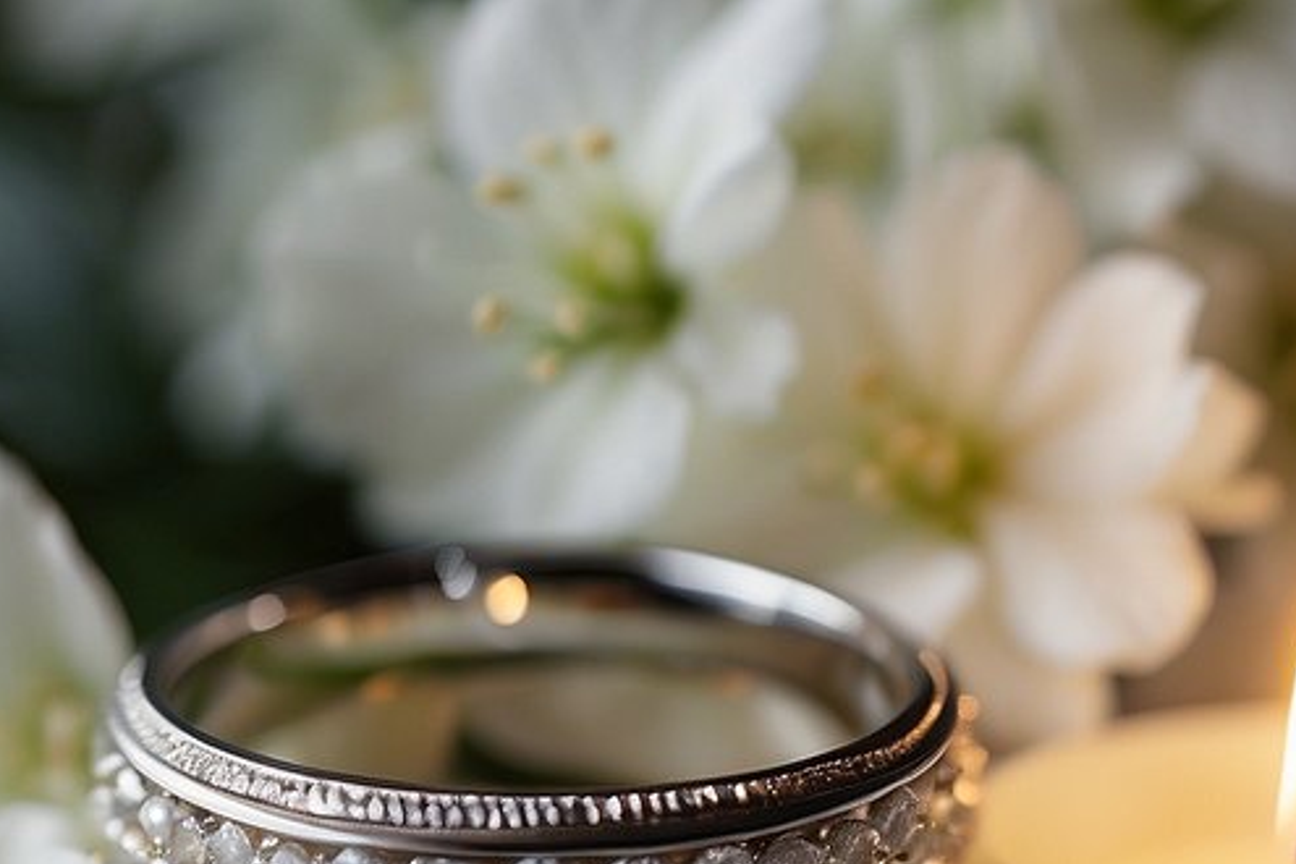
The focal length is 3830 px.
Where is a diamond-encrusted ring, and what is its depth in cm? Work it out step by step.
Location: (540, 799)
Edge pixels: (95, 799), (972, 805)
Size in the image = √((972 − 95)² + (805 − 799)²) = 877 px
True size ≈ 2.2 cm
Depth = focal length × true size / size in the image = 3830 × 2.2 / 877 = 9.6 cm
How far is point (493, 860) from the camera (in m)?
0.09
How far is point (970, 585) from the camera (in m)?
0.11
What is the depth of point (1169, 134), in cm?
11.2
